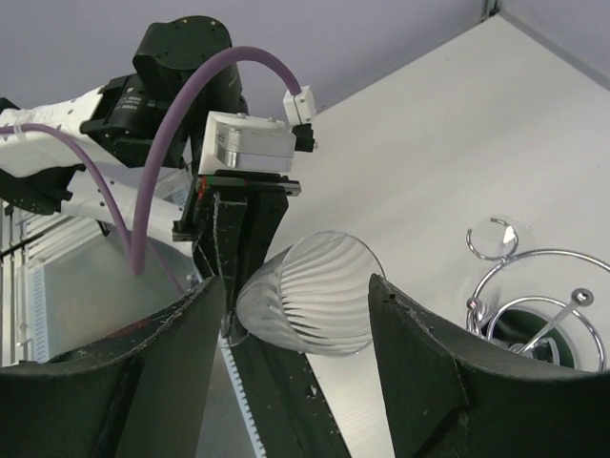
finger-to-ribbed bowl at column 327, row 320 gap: 0.041 meters
